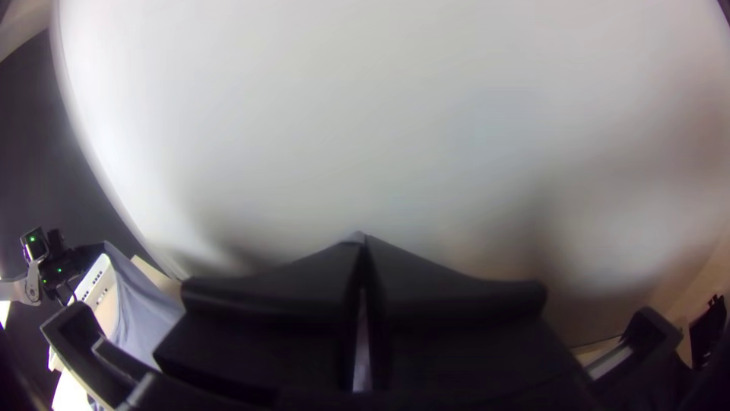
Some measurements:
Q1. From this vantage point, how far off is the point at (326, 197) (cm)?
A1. About 28.4 cm.

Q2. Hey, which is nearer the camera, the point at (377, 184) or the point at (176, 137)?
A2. The point at (377, 184).

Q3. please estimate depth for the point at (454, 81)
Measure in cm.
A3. About 17.9 cm.

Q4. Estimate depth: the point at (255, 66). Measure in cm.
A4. About 21.6 cm.

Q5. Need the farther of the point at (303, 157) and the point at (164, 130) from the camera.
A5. The point at (164, 130).

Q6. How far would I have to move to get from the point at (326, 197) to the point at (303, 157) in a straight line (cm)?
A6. About 5.2 cm.

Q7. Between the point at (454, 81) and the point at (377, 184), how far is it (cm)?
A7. About 12.2 cm.

